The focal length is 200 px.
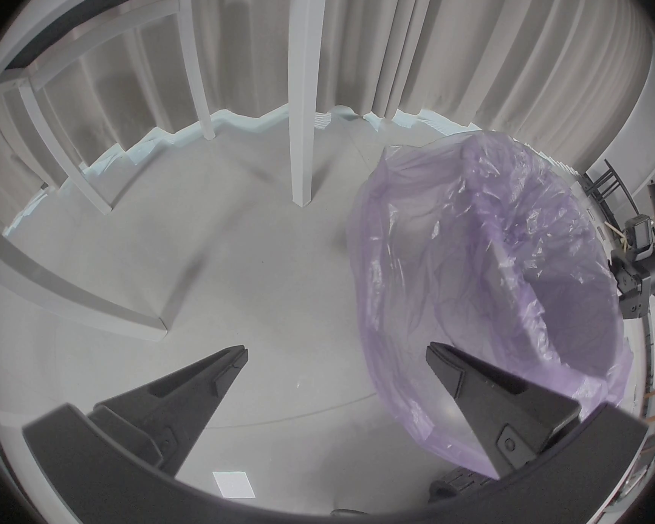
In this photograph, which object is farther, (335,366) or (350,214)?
(350,214)

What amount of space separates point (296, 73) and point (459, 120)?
794 millimetres

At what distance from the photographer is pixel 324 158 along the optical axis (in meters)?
0.434

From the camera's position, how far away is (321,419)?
22.2cm

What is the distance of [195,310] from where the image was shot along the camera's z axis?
0.263 m

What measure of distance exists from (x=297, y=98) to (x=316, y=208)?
20.1 centimetres

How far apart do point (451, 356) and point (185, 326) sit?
0.328m

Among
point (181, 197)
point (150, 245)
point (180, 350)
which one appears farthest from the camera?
point (181, 197)

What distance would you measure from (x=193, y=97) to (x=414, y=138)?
0.657 meters

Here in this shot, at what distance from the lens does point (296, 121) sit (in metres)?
0.211

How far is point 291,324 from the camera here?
272mm

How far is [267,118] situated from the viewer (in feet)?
1.627

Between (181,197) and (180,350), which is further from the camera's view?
(181,197)

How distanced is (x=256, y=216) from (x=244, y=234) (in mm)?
43

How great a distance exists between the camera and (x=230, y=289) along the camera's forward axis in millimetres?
283

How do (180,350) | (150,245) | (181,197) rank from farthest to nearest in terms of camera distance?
1. (181,197)
2. (150,245)
3. (180,350)

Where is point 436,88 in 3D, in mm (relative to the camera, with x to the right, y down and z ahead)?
(407, -641, 501)

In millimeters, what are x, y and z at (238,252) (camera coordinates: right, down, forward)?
(-148, -15, 308)

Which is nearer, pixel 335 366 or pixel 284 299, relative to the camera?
pixel 335 366

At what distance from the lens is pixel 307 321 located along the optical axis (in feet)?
0.907

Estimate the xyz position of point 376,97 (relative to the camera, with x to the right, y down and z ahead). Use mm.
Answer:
(148, -495, 463)

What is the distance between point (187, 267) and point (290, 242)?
0.183 meters

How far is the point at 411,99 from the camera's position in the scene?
510mm
